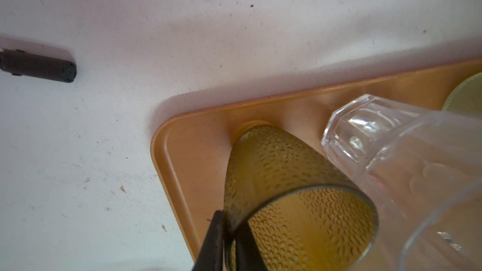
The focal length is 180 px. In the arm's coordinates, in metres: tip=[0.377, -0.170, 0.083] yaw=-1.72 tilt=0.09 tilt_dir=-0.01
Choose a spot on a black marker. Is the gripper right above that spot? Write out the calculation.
Black marker: at (29, 63)
Where the gripper would land: (227, 153)
Offset right in the image ≈ -0.135 m
Offset up in the image ≈ 0.072 m
Image right, in the arm's axes = (cos(yaw), sin(yaw)) = (cos(-1.72), sin(-1.72)) = (-0.149, -0.989)
Image up, in the arm's axes = (-sin(yaw), cos(yaw)) = (0.989, -0.149)
Move = offset right * image right + offset up * image up = -0.135 * (-0.149, -0.989) + 0.072 * (0.989, -0.149) = (0.091, 0.123) m
New position = tip + move = (0.377, -0.170) + (0.091, 0.123) = (0.468, -0.047) m
Distance to move = sqrt(0.091^2 + 0.123^2) = 0.153 m
Lined up (within 0.02 m)? 0.153 >= 0.02, so no
